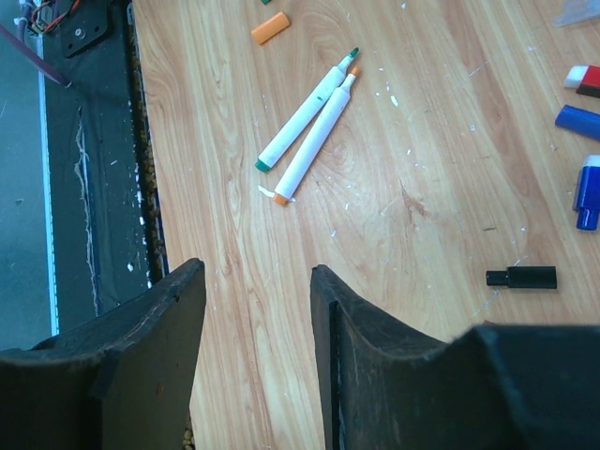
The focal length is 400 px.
Depth reading at the spot at pixel (324, 102)? Roughly is fine. Tell me briefly.
The spot at pixel (324, 102) sits about 0.30 m away.
0.69 m — is the spot at pixel (371, 17) closer than that to the camera? True or false?
true
How far apart are the spot at pixel (371, 17) and the spot at pixel (257, 360) in real space, point to point? Roughly is fine. Tell me briefly.
Around 0.26 m, point to point.
